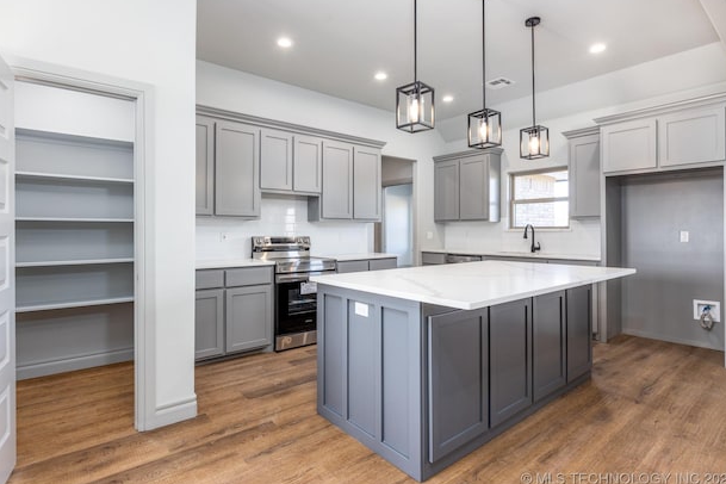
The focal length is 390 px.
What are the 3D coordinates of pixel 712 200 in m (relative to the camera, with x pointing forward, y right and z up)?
(4.07, 3.57, 0.42)

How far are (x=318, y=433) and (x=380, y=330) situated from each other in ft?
2.66

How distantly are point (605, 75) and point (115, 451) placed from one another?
5620mm

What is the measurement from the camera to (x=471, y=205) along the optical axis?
5.93 m

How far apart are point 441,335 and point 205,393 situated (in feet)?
6.50

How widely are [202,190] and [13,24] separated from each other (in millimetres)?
1953

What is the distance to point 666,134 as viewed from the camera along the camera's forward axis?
12.7 feet

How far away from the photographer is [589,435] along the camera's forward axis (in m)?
2.38

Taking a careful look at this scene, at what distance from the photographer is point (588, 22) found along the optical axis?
3.34 m

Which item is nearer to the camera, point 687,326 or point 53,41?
point 53,41

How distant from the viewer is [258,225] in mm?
4567

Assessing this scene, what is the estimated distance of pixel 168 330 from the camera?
251 cm

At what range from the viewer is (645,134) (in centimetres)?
401

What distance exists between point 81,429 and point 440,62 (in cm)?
436

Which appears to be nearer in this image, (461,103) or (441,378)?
(441,378)

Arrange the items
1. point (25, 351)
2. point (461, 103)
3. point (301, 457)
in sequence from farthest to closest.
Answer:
1. point (461, 103)
2. point (25, 351)
3. point (301, 457)

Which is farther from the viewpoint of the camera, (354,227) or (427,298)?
(354,227)

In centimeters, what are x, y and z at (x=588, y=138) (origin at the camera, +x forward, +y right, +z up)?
(468, 266, 122)

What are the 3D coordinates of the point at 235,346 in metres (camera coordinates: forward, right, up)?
(3.74, -1.22, -0.99)

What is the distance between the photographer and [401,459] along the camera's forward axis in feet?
6.72

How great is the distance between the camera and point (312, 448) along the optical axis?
223 cm

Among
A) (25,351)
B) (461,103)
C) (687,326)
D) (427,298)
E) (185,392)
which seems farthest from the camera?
(461,103)

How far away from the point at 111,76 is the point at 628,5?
3.74m
